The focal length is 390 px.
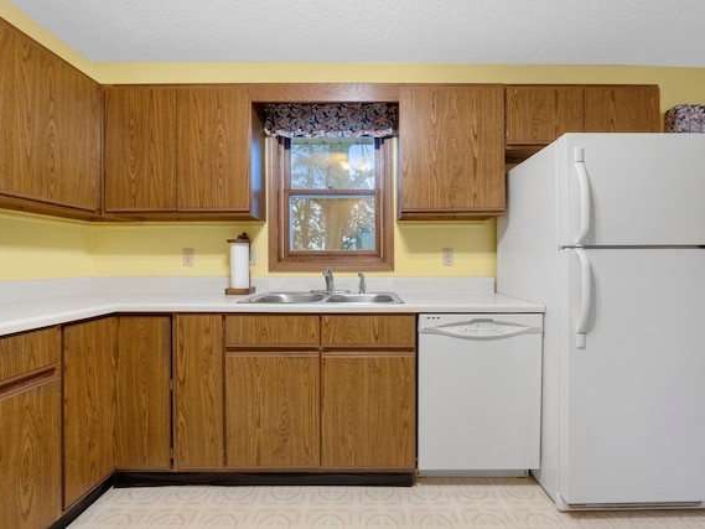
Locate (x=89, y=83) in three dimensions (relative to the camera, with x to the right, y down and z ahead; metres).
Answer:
(-1.37, -0.95, 2.11)

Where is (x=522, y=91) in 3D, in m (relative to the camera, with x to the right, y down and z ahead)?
(0.96, -0.98, 2.17)

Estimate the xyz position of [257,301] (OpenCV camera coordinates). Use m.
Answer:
(-0.52, 0.20, 2.16)

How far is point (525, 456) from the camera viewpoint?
1852 millimetres

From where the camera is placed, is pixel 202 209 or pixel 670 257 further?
pixel 202 209

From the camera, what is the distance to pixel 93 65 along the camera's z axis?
2.50m

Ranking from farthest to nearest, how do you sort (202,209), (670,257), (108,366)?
(202,209) → (108,366) → (670,257)

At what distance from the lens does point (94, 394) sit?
1792 millimetres

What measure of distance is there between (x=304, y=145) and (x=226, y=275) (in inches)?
39.0

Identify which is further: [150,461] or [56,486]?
[150,461]

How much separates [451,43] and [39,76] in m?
2.03

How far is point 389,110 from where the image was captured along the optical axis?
2414 mm

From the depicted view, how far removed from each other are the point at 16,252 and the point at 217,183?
1028 millimetres

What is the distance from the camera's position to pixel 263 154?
98.2 inches

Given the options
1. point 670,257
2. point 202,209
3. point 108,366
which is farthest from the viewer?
point 202,209

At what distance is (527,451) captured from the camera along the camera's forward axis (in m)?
1.85

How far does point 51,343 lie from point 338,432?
1.25 metres

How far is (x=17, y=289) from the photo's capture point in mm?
2012

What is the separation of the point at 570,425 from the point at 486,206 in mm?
1147

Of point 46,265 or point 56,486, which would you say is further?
point 46,265

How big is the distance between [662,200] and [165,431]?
246 cm

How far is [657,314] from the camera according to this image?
62.5 inches

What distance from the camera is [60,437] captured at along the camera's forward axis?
160 cm
